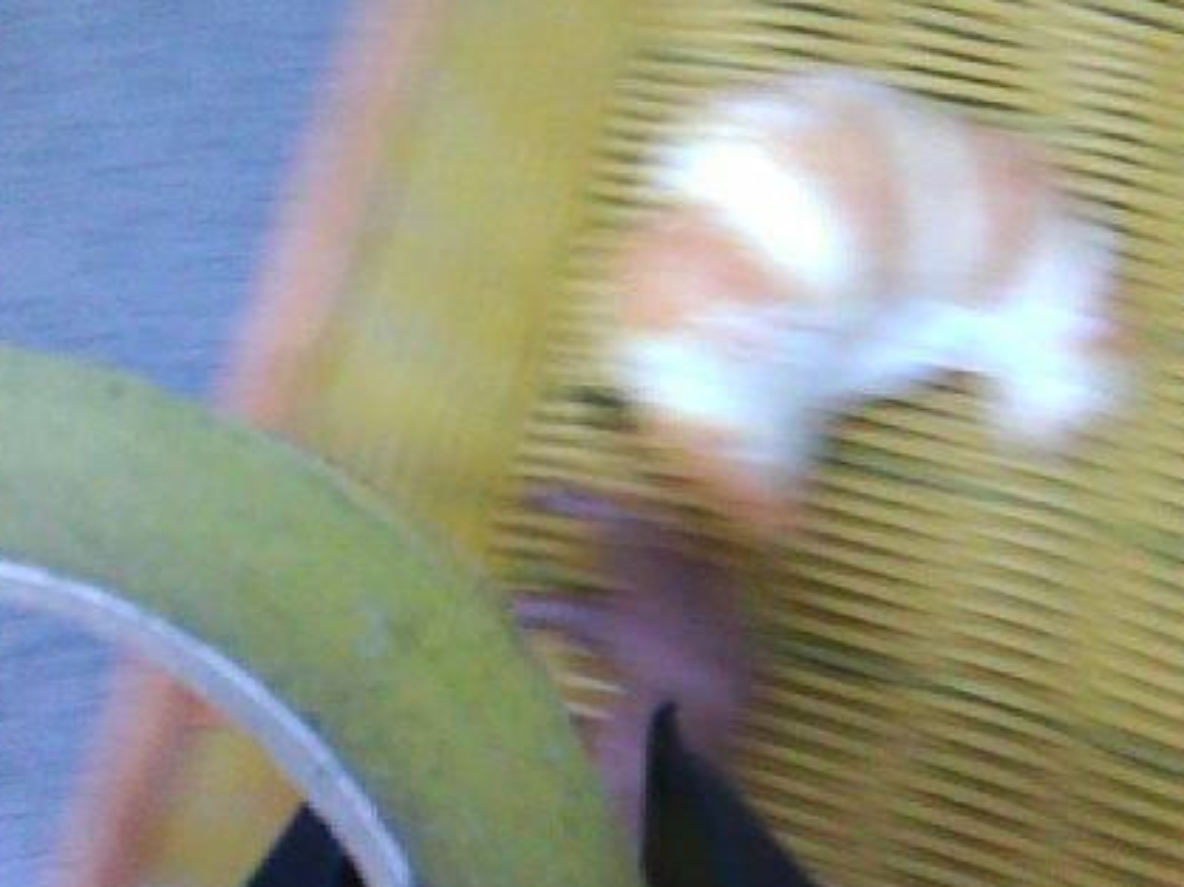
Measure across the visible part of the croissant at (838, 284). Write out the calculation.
Physical size ≈ 9.4 cm
Edge pixels: (604, 353), (1080, 215)
Apparent size = √((1080 - 604)² + (353 - 215)²) = 496 px
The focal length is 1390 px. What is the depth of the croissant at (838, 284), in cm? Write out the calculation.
Depth = focal length · physical size / apparent size = 1390 · 9.4 / 496 = 26.3 cm
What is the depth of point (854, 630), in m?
0.28
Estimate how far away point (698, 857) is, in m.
0.10
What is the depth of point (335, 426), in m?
0.24
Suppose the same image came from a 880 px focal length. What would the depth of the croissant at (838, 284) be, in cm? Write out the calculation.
Depth = focal length · physical size / apparent size = 880 · 9.4 / 496 = 16.7 cm
